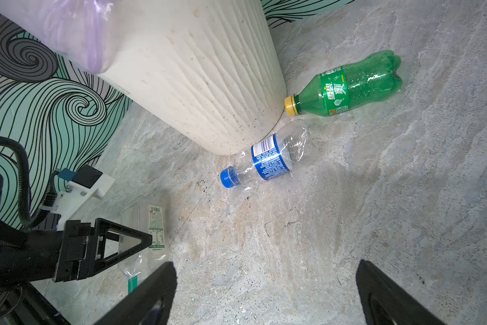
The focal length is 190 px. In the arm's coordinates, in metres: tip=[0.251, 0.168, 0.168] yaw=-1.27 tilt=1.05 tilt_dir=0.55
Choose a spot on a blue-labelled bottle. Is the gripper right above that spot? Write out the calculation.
Blue-labelled bottle: pixel (284, 152)
Spot straight below the gripper: (318, 277)
Offset right in the image: about -0.016 m
Offset up in the image: about 0.138 m
Image right, in the arm's axes = (cos(yaw), sin(yaw)) = (cos(-1.27), sin(-1.27)) = (0.296, -0.955)
Image up, in the arm's axes = (-sin(yaw), cos(yaw)) = (0.955, 0.296)
Move = offset right * image right + offset up * image up = -0.016 * (0.296, -0.955) + 0.138 * (0.955, 0.296) = (0.127, 0.056) m
New position = tip + move = (0.251, 0.168) + (0.127, 0.056) = (0.378, 0.224) m
Length of the move = sqrt(0.127^2 + 0.056^2) = 0.139 m
Lined up (within 0.02 m)? 0.139 >= 0.02, so no
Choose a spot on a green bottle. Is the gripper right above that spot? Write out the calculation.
Green bottle: pixel (360, 82)
Spot straight below the gripper: (318, 277)
Offset right in the image: about 0.096 m
Offset up in the image: about 0.211 m
Image right, in the arm's axes = (cos(yaw), sin(yaw)) = (cos(-1.27), sin(-1.27)) = (0.296, -0.955)
Image up, in the arm's axes = (-sin(yaw), cos(yaw)) = (0.955, 0.296)
Move = offset right * image right + offset up * image up = 0.096 * (0.296, -0.955) + 0.211 * (0.955, 0.296) = (0.230, -0.029) m
New position = tip + move = (0.251, 0.168) + (0.230, -0.029) = (0.481, 0.139) m
Length of the move = sqrt(0.230^2 + (-0.029)^2) = 0.232 m
Lined up (within 0.02 m)? 0.232 >= 0.02, so no
